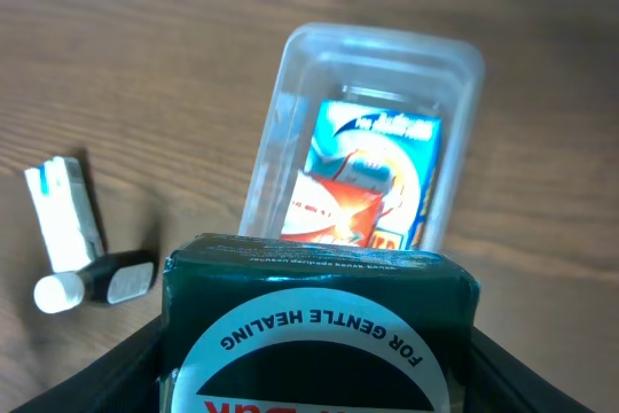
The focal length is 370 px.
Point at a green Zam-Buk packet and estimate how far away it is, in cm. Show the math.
Position in the image: (316, 327)
Opposite edges: (164, 323), (471, 323)
Apparent size = 471 - 164 = 307 px
Actual size ≈ 5.9 cm
Distance from the camera = focal length · actual size / apparent size = 370 · 5.9 / 307 = 7.1 cm
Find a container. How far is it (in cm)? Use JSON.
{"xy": [402, 73], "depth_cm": 26.4}
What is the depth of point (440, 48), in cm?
22.8
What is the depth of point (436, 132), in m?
0.292
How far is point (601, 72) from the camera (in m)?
0.289
